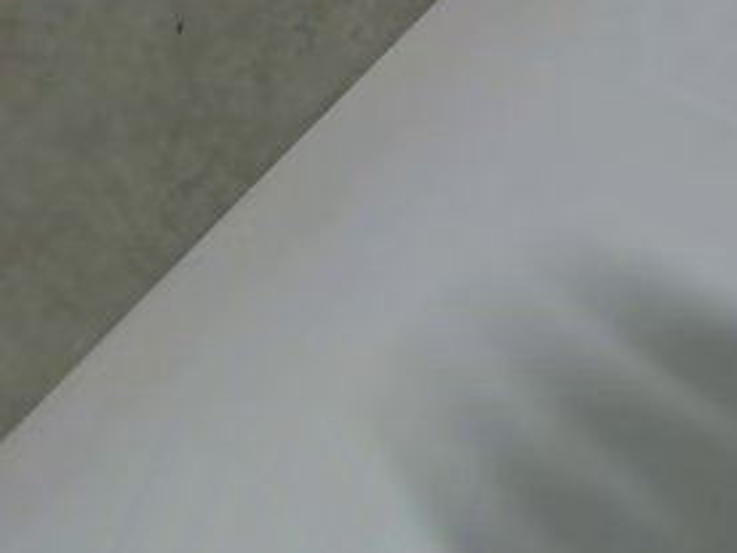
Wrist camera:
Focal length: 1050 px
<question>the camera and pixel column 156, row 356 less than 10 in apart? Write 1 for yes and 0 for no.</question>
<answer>0</answer>
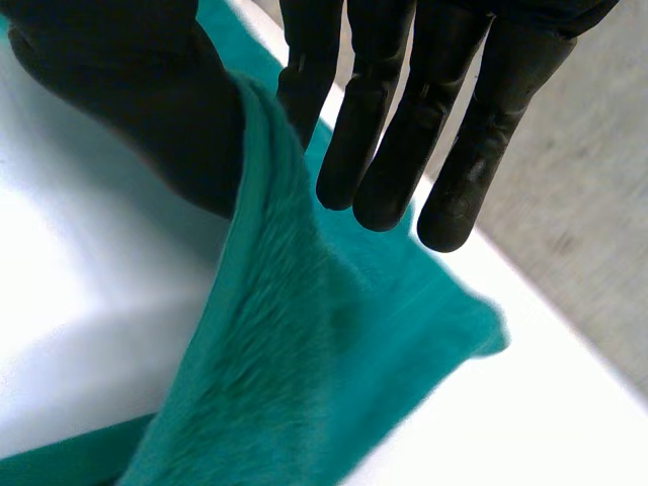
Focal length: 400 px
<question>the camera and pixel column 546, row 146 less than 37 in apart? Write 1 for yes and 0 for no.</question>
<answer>1</answer>
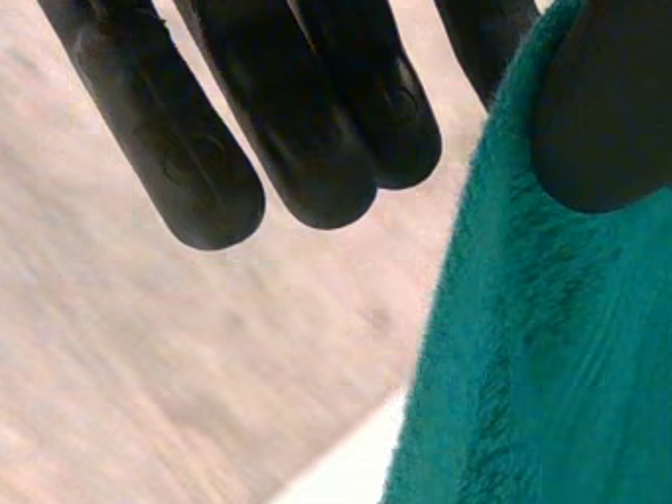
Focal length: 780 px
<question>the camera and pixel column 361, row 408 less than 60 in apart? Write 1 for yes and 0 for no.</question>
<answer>1</answer>
